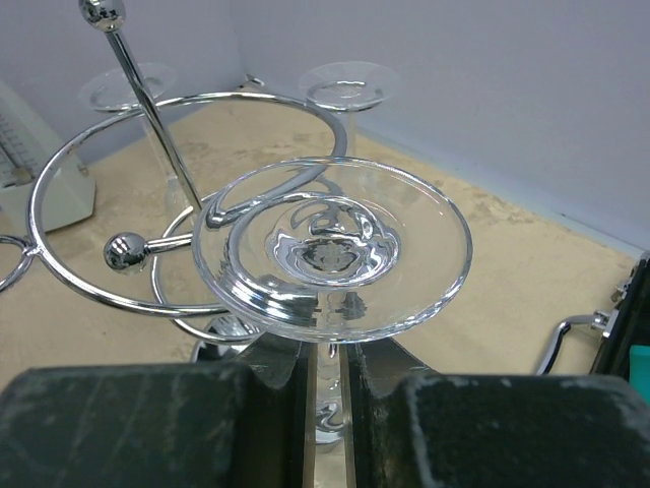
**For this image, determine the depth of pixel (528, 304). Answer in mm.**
388 mm

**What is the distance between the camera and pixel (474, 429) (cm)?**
3.1 cm

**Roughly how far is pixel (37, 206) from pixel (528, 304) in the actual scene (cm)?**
39.3 cm

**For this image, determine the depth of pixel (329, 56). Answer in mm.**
610 mm

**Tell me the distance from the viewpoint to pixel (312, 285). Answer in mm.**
101 mm

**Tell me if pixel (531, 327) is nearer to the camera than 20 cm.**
no

